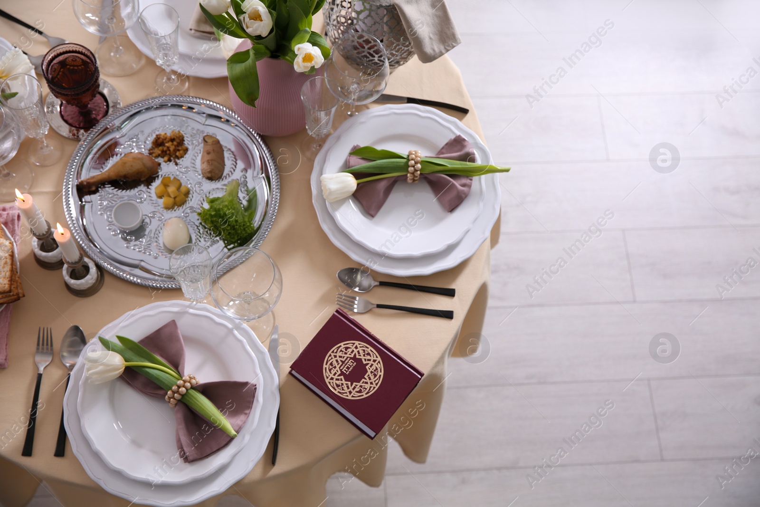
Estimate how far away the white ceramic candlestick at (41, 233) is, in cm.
114.0
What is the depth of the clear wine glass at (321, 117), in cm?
120.9
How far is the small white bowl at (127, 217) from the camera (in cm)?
120.3
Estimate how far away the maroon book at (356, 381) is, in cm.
109.1
